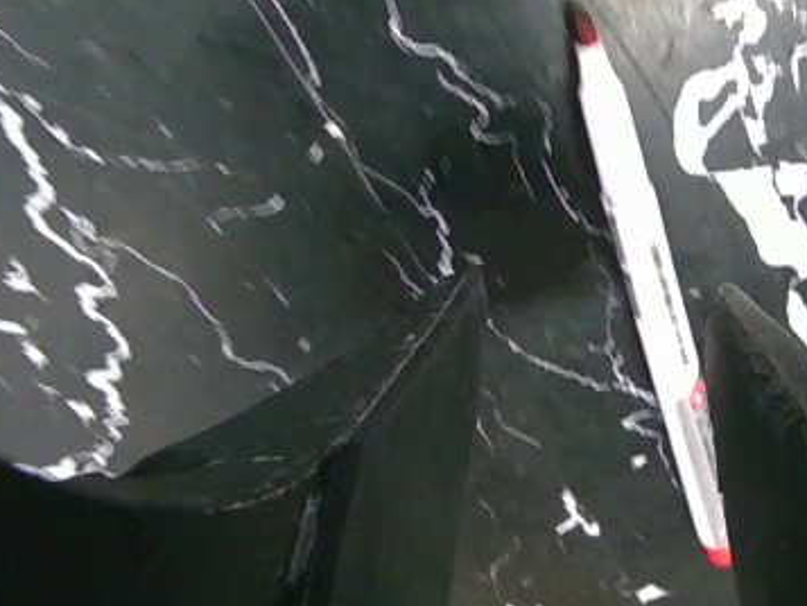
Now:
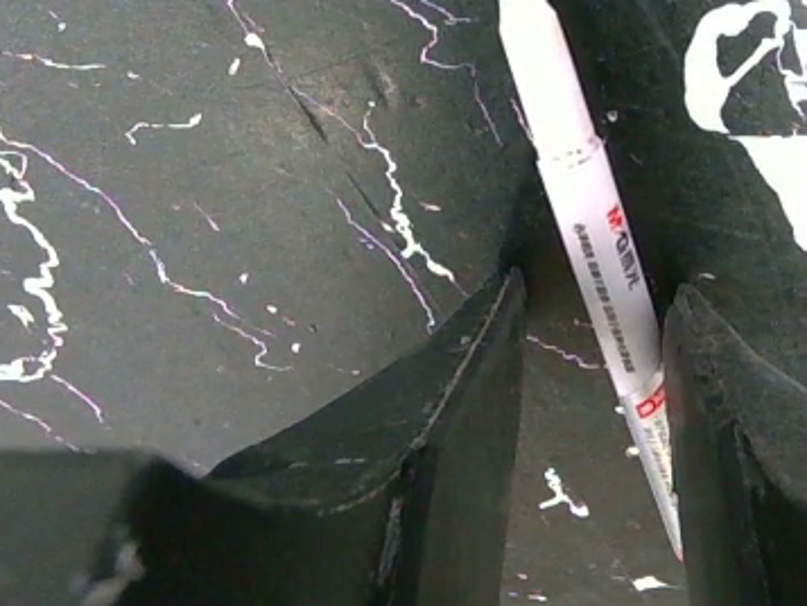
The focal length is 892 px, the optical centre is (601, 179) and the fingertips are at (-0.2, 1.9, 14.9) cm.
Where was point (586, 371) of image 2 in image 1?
[599, 392]
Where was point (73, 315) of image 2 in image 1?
[136, 405]
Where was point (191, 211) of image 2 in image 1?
[261, 286]
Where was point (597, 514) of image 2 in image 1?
[607, 530]
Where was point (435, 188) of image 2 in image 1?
[479, 244]
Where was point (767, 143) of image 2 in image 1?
[735, 176]
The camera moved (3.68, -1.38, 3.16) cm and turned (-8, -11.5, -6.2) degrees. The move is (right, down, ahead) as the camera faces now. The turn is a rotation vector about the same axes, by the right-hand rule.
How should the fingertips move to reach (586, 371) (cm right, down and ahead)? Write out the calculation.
In image 1: (599, 392)
Lens distortion: small
Without the rotation = (599, 392) rotated by (8, 11.5, 6.2) degrees = (762, 274)
Disparity in x = 762 - 586 = 176 px
Pixels from centre = 762 - 601 = 161 px
Depth = (focal length * move right - pixels from centre * move ahead) / disparity = (892 * 3.68 - 161 * 3.16) / 176 = (3282.56 - 508.76) / 176 = 2773.8 / 176 = 15.8 cm
Right of the camera = (x - centre x) * depth / focal length = (586 - 601) * 15.8 / 892 = -0.3 cm
Down from the camera = (y - centre y) * depth / focal length = (371 - 179) * 15.8 / 892 = 3.4 cm
From the fingertips = (right, down, depth) - fingertips = (-0.3, 3.4, 15.8) - (-0.2, 1.9, 14.9) = (-0.1, 1.5, 0.9) cm
Would closing now pinch that exact spot? maybe
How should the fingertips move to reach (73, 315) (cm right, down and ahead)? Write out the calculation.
In image 1: (136, 405)
Lens distortion: small
Without the rotation = (136, 405) rotated by (8, 11.5, 6.2) degrees = (339, 227)
Disparity in x = 339 - 73 = 266 px
Pixels from centre = 339 - 601 = -262 px
Depth = (focal length * move right - pixels from centre * move ahead) / disparity = (892 * 3.68 - (-262) * 3.16) / 266 = (3282.56 - (-827.92)) / 266 = 4110.48 / 266 = 15.5 cm
Right of the camera = (x - centre x) * depth / focal length = (73 - 601) * 15.5 / 892 = -9.2 cm
Down from the camera = (y - centre y) * depth / focal length = (315 - 179) * 15.5 / 892 = 2.4 cm
From the fingertips = (right, down, depth) - fingertips = (-9.2, 2.4, 15.5) - (-0.2, 1.9, 14.9) = (-9.0, 0.5, 0.6) cm
Would closing now pinch that exact spot? no
